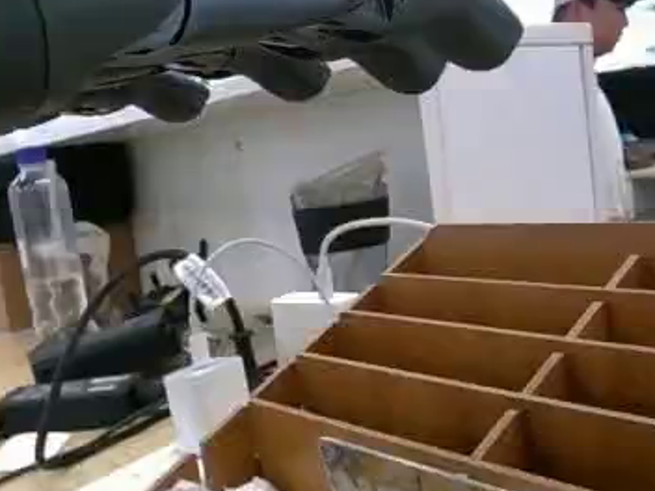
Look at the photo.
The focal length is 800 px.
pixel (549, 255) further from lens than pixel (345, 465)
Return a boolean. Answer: true
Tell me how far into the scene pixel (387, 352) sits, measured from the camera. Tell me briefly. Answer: Close to 29.3 centimetres.
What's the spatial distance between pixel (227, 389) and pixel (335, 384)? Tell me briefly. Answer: Just about 15.5 centimetres.
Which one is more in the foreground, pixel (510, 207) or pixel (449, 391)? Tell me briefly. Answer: Pixel (449, 391), it seems.
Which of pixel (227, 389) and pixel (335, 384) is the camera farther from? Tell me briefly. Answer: That's pixel (227, 389).
